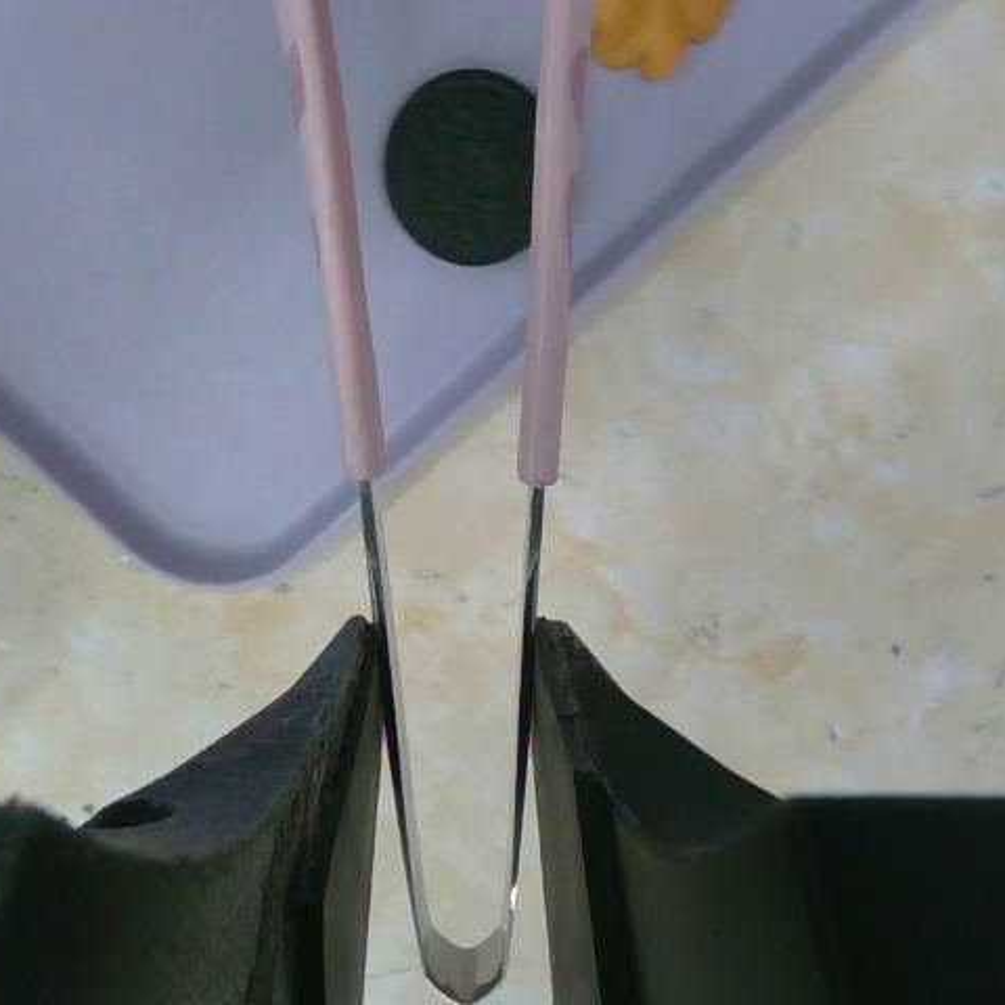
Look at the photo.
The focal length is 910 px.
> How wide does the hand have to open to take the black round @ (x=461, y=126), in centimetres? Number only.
3.6
